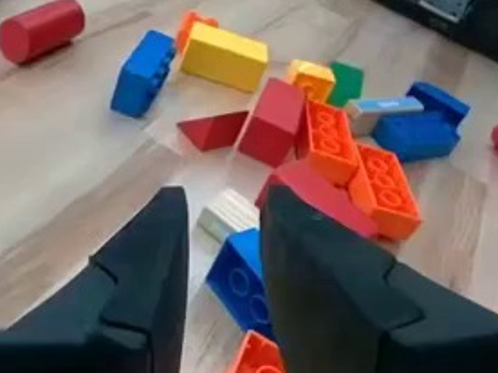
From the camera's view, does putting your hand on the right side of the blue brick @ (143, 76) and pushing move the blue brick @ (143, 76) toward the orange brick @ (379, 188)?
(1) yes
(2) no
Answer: (2) no
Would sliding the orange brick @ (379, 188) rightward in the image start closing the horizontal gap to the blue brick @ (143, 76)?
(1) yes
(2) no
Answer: (2) no
